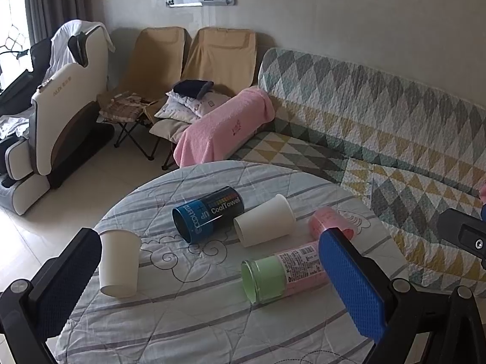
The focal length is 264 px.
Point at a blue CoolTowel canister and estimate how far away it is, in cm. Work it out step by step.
Pixel: (208, 213)
Opposite edges: (177, 229), (242, 199)
Size in pixels = √((242 - 177)² + (229 - 199)²) = 72 px
Actual size ≈ 11.9 cm
Depth = focal length × actual size / size in pixels = 264 × 11.9 / 72 = 43.6 cm
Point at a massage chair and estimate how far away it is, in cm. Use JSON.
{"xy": [52, 121], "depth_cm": 143.8}
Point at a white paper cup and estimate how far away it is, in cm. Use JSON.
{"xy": [265, 220], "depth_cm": 39.4}
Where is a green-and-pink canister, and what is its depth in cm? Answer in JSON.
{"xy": [284, 272], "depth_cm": 30.3}
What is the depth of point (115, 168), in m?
1.827
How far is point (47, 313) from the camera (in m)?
0.061
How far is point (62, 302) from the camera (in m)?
0.071
